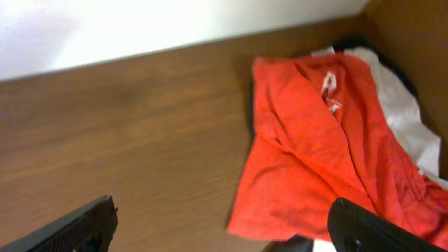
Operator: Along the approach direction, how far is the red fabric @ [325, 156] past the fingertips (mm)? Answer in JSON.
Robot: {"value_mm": 174}
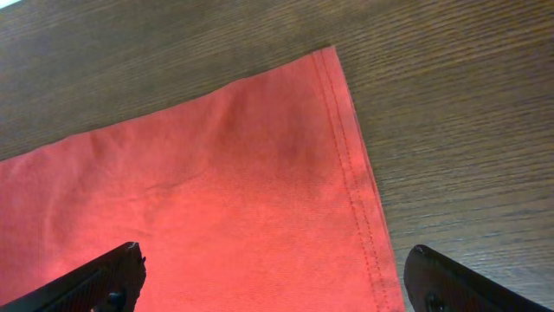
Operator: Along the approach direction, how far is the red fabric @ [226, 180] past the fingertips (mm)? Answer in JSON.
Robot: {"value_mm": 92}
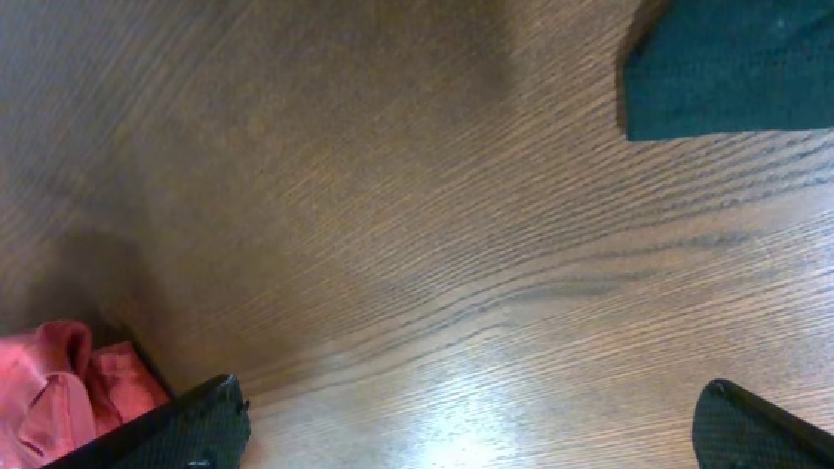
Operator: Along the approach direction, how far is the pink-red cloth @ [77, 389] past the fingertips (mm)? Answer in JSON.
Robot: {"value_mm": 154}
